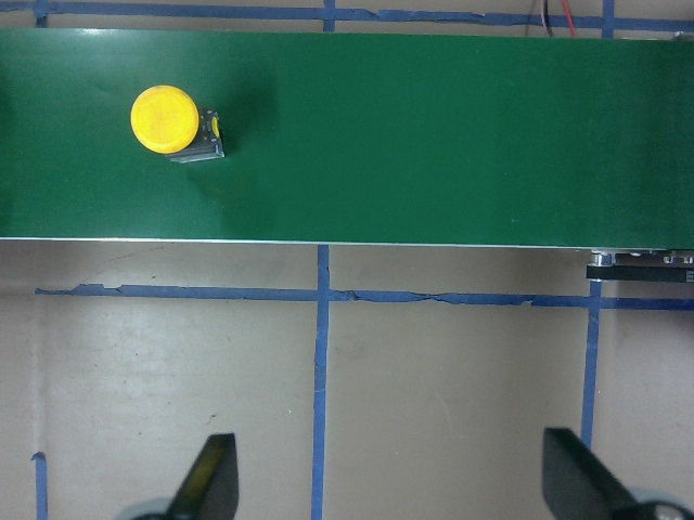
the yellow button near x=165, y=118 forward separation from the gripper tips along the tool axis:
15.9 cm
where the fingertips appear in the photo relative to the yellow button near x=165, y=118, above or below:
below
